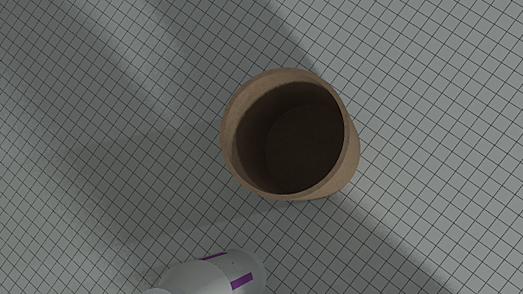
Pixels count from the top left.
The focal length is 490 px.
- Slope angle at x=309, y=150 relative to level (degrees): 0 deg
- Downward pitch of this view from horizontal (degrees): 74 deg
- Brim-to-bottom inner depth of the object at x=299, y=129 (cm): 9.8cm
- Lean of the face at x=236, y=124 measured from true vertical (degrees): 0 deg
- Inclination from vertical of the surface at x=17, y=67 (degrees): 90 deg
